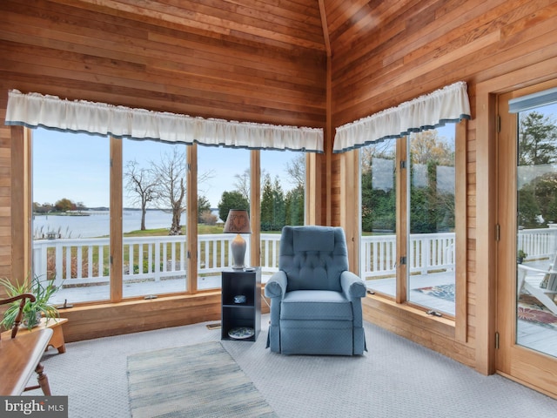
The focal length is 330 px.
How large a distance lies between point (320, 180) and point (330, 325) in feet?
6.80

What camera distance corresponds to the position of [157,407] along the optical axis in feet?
6.79

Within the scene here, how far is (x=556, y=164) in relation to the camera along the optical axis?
221 centimetres

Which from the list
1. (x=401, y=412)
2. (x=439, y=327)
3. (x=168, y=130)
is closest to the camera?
(x=401, y=412)

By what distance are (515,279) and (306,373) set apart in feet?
5.57

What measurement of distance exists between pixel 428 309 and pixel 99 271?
337cm

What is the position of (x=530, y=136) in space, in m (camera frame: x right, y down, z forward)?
(1.79, -0.52, 2.34)

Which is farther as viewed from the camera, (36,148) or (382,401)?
(36,148)

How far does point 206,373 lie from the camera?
2525mm

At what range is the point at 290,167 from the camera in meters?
4.32

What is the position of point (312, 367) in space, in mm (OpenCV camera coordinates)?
(274, 1268, 2621)

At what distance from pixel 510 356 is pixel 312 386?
148cm

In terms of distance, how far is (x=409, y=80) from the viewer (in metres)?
3.15

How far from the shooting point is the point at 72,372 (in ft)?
8.42

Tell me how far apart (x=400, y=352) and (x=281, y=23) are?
12.4ft

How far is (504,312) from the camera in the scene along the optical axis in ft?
8.07

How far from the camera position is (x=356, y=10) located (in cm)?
365

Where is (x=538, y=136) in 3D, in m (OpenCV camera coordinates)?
(1.82, -0.51, 2.30)

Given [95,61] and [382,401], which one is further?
[95,61]

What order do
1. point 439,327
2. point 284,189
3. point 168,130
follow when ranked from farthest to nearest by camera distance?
1. point 284,189
2. point 168,130
3. point 439,327

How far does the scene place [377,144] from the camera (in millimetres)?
3691

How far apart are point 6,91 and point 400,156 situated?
148 inches

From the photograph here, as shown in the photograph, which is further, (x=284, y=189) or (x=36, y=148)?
(x=284, y=189)
